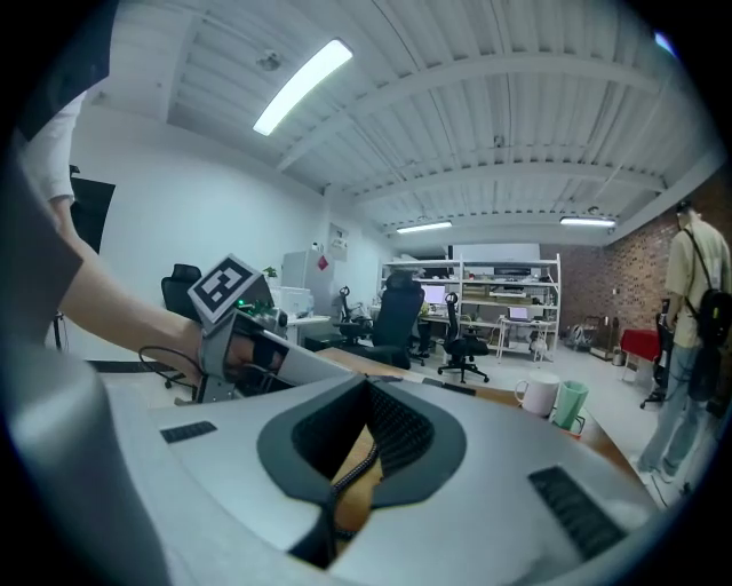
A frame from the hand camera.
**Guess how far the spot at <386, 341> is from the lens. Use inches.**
51.7 in

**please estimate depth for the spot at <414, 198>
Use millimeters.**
2979 mm

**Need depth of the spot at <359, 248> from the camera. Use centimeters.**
340.1 cm

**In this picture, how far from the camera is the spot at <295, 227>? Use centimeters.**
243.8 cm

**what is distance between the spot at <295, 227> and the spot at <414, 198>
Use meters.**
2.190 m

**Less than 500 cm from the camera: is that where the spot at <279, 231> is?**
Yes

